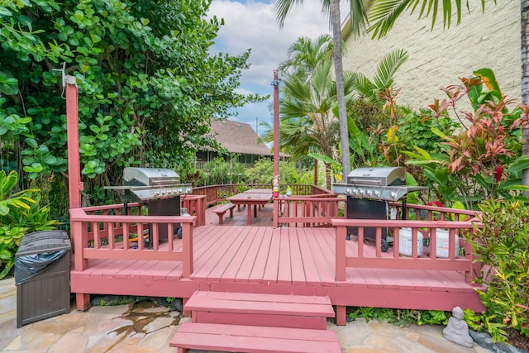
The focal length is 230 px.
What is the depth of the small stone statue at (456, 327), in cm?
206.4
